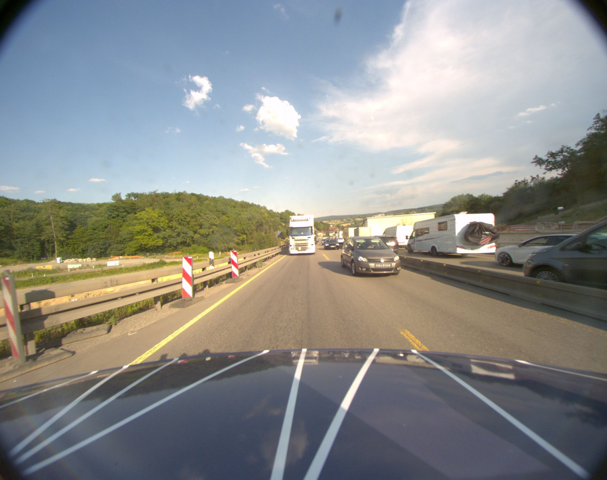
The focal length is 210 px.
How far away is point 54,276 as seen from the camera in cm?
6612

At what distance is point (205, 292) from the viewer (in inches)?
271

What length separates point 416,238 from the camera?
17.5 metres

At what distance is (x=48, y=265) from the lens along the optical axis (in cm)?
7394

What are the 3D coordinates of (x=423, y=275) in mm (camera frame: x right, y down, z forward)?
(4885, 1338, 8753)

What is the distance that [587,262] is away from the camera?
171 inches

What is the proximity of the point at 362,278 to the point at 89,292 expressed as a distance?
25.5ft

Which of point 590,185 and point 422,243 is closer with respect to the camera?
point 422,243

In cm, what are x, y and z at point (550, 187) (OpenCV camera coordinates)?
(8105, -1811, 7023)

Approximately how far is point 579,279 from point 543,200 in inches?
4400

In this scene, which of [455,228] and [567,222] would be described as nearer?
[455,228]

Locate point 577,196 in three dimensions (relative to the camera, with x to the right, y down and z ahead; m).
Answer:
(71.49, -11.97, 55.95)

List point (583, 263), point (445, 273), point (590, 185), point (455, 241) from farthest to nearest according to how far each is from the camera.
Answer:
1. point (590, 185)
2. point (455, 241)
3. point (445, 273)
4. point (583, 263)

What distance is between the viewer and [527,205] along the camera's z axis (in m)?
72.2

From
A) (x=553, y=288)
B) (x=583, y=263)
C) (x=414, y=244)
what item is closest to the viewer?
(x=583, y=263)

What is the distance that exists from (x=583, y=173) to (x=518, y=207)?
1644cm

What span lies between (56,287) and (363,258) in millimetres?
71965

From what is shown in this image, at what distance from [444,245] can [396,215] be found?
71.2m

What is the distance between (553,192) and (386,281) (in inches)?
3919

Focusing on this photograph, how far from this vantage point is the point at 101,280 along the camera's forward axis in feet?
180

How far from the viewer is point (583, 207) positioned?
47060 millimetres

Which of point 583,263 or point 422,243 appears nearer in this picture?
point 583,263

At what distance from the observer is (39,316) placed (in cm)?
353
